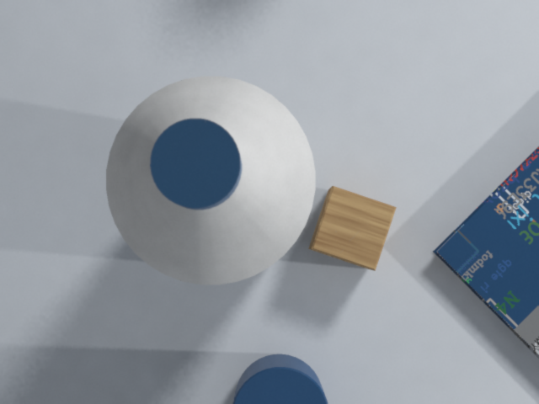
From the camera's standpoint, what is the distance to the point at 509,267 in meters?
0.59

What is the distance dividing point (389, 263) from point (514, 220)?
0.09 metres

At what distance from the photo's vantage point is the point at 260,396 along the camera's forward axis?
0.53 m

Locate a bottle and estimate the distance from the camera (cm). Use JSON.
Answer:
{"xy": [210, 180], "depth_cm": 29.3}

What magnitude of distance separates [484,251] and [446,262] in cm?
2.7

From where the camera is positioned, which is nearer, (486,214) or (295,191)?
(295,191)

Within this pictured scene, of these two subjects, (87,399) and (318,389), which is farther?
(87,399)

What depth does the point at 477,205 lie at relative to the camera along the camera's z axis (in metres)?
0.60

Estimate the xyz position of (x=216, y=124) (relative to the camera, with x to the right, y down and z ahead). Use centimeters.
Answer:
(-1.7, -2.6, 29.4)

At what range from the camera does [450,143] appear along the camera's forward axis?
606 millimetres

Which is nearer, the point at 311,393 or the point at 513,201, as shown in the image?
the point at 311,393

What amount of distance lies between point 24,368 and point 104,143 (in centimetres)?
16.1

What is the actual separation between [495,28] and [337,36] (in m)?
0.11

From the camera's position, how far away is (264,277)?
0.60m

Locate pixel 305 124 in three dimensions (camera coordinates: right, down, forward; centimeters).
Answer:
(2.4, -5.3, 60.6)

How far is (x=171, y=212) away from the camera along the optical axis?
12.75 inches

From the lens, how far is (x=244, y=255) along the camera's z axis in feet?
1.16

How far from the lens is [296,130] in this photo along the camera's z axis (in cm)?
36.8
